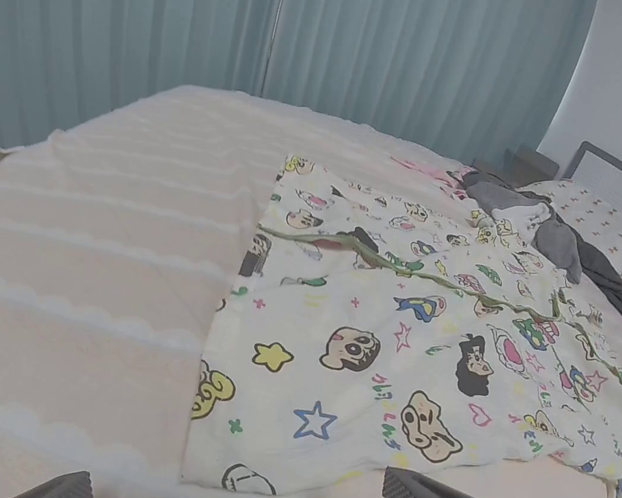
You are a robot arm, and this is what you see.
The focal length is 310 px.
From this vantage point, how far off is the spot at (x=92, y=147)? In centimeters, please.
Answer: Approx. 40.6 centimeters.
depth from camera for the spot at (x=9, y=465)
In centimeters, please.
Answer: Approx. 7.3 centimeters.
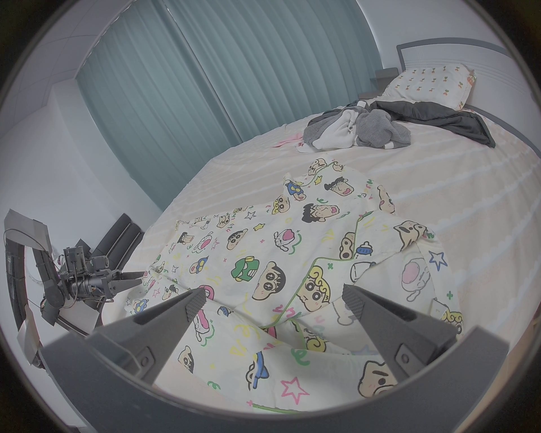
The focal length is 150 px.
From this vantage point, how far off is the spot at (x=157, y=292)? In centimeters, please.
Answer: Approx. 23.5 centimeters.
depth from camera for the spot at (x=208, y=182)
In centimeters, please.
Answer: Approx. 70.8 centimeters.
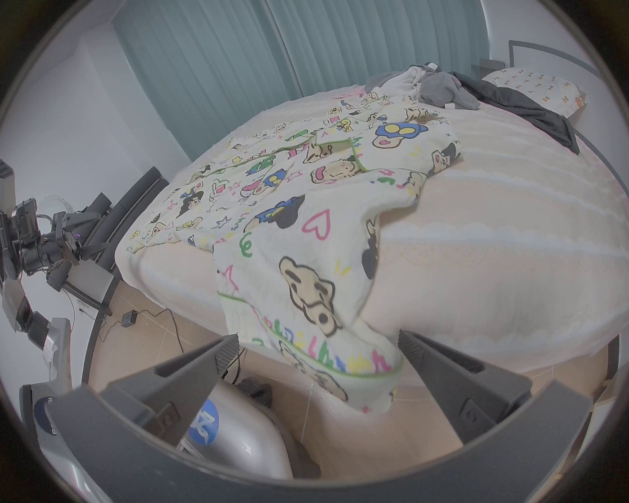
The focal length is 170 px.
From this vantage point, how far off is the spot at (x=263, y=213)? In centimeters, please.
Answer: Approx. 14.8 centimeters.
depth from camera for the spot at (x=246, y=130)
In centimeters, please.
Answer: Approx. 65.5 centimeters.
